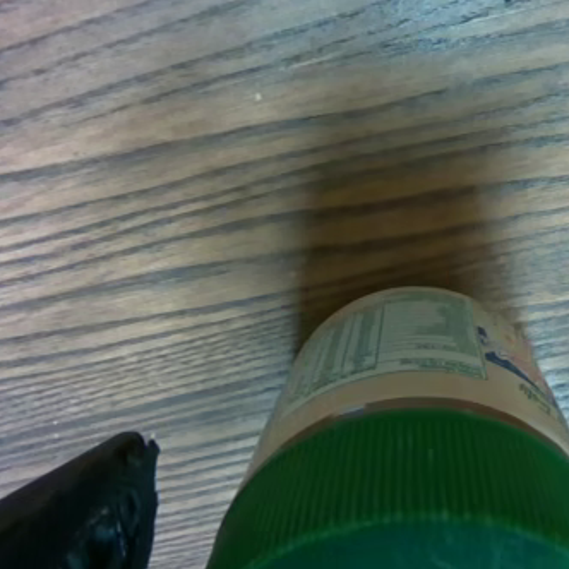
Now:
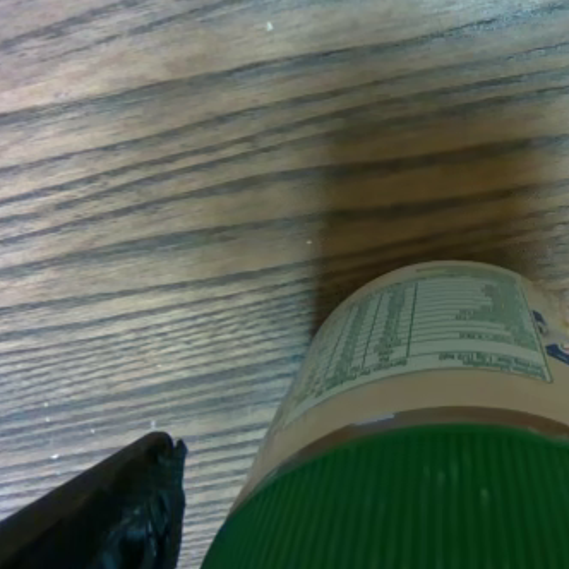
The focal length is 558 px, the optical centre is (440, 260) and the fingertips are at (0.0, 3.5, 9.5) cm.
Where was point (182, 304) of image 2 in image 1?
[181, 329]
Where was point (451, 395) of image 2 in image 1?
[409, 389]
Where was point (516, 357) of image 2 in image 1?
[460, 361]
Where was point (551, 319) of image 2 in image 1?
[492, 333]
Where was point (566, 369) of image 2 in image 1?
[500, 370]
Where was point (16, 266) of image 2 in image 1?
[33, 300]
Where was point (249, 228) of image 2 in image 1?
[241, 263]
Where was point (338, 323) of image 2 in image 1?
[320, 340]
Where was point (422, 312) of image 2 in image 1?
[388, 329]
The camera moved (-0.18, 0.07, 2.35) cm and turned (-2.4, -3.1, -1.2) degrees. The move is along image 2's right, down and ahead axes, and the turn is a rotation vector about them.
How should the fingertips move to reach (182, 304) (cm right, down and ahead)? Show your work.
Same point in image 1: (181, 329)
Lens distortion: small
Corrected for the turn = (181, 329) rotated by (2.4, 3.1, 1.2) degrees = (217, 299)
Parallax in x = 217 - 182 = 35 px
Pixels from centre = 217 - 440 = -223 px
Depth = (focal length × move right - pixels from centre × move ahead) / parallax = (558 × (-0.18) - (-223) × 2.35) / 35 = (-100.44 - (-524.05)) / 35 = 423.61 / 35 = 12.1 cm
Right of the camera = (x - centre x) × depth / focal length = (182 - 440) × 12.1 / 558 = -5.6 cm
Down from the camera = (y - centre y) × depth / focal length = (304 - 260) × 12.1 / 558 = 1.0 cm
Offset = (right, down, depth) - fingertips = (-5.6, 1.0, 12.1) - (0.0, 3.5, 9.5) = (-5.6, -2.5, 2.6) cm
Would the fingertips close on that exact spot? no
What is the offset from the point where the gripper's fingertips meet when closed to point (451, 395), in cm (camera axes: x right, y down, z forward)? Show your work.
Same point in image 1: (409, 389)
Lens distortion: small
Corrected for the turn = (409, 389) rotated by (2.4, 3.1, 1.2) degrees = (437, 364)
Parallax in y = 364 - 395 = -31 px
Pixels from centre = 364 - 260 = 104 px
Depth = (focal length × move down - pixels from centre × move ahead) / parallax = (558 × 0.07 - 104 × 2.35) / (-31) = (39.06 - 244.4) / (-31) = -205.34 / (-31) = 6.6 cm
Right of the camera = (x - centre x) × depth / focal length = (451 - 440) × 6.6 / 558 = 0.1 cm
Down from the camera = (y - centre y) × depth / focal length = (395 - 260) × 6.6 / 558 = 1.6 cm
Offset = (right, down, depth) - fingertips = (0.1, 1.6, 6.6) - (0.0, 3.5, 9.5) = (0.1, -1.9, -2.9) cm
Would the fingertips close on that exact spot? no
